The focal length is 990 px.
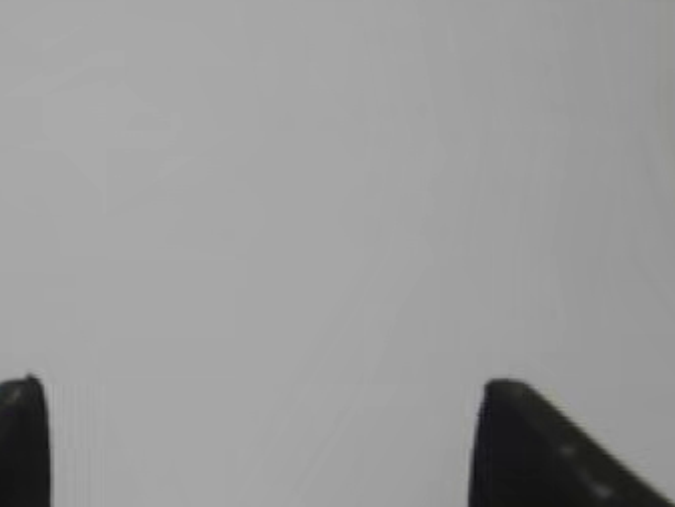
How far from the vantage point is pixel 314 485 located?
1.155 feet

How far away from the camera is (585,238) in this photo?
0.426 meters

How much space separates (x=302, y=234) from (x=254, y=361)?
64 mm

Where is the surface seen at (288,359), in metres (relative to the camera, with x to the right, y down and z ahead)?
(-0.019, 0.040, 0.380)

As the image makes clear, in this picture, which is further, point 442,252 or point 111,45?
point 111,45

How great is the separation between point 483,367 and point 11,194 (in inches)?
8.25

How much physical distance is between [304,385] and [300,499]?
0.144 ft

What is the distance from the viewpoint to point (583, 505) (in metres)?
0.092

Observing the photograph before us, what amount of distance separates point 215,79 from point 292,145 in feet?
0.183

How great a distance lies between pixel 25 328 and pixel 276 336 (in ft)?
0.322

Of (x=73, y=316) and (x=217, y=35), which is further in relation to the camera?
(x=217, y=35)

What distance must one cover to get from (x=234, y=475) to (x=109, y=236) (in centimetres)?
11.7

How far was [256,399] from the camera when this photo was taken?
0.369m

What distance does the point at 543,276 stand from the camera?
413mm

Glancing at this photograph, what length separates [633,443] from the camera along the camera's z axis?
372 mm

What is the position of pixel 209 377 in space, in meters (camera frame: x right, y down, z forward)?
(-0.048, 0.047, 0.373)

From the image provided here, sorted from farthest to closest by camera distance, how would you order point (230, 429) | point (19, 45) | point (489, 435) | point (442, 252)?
point (19, 45), point (442, 252), point (230, 429), point (489, 435)

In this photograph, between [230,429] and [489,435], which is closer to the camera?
[489,435]

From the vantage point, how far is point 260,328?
387 mm

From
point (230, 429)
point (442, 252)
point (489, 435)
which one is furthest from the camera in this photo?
point (442, 252)

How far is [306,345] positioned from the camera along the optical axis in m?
0.384

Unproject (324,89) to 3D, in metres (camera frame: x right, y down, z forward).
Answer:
(-0.006, -0.078, 0.468)

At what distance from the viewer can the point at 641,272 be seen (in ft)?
1.372
